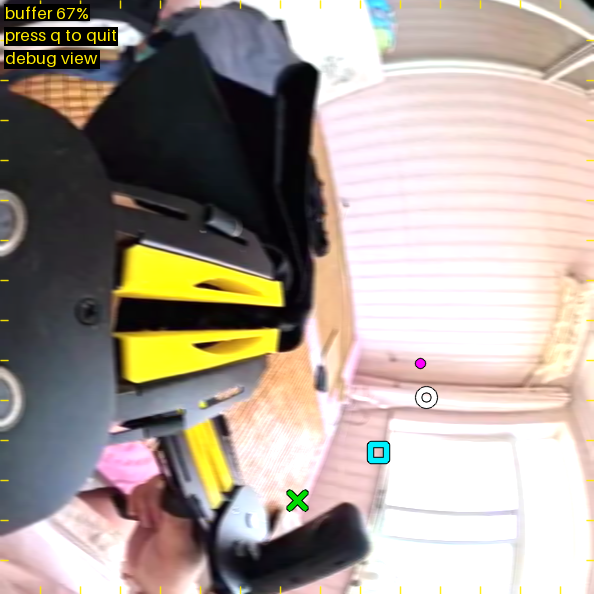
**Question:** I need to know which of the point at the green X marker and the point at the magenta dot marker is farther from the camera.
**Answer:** I'd go with the point at the magenta dot marker.

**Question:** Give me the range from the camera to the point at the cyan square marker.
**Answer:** About 193 cm.

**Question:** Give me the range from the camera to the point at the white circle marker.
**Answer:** 219 cm, roughly.

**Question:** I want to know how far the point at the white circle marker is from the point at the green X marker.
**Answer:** Best guess: 170 cm.

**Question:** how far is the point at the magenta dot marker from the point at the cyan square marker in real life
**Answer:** My estimate is 103 cm.

